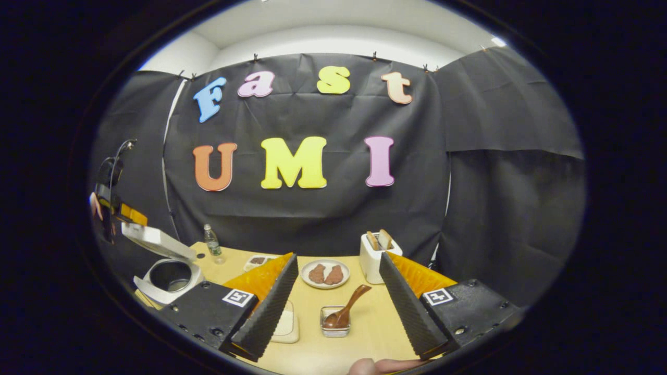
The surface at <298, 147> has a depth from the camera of 85.3 cm.
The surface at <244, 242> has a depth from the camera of 84.0 cm.
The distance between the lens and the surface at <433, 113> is 88.0 cm.
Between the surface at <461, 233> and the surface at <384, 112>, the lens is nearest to the surface at <461, 233>.
